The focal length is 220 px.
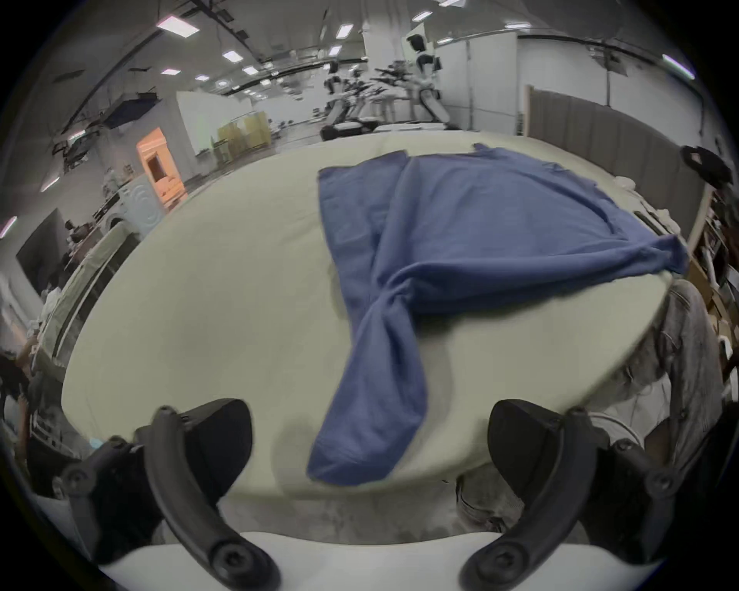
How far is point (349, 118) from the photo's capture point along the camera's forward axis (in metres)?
3.457

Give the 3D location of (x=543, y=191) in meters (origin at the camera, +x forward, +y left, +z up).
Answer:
(0.254, -0.282, 0.171)

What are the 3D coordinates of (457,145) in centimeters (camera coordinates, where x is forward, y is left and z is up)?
(49.2, -24.9, 42.8)

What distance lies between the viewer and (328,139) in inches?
114.64

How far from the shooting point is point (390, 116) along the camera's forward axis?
3189 millimetres

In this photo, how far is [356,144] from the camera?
54.1cm

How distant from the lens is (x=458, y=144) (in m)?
0.498

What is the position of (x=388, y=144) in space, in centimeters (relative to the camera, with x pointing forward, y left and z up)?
(49.9, -4.9, 40.8)

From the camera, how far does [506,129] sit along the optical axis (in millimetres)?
1866

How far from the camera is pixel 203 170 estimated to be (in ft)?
14.258

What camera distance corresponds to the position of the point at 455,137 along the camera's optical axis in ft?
2.020

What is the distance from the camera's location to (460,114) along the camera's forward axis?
250.8 centimetres
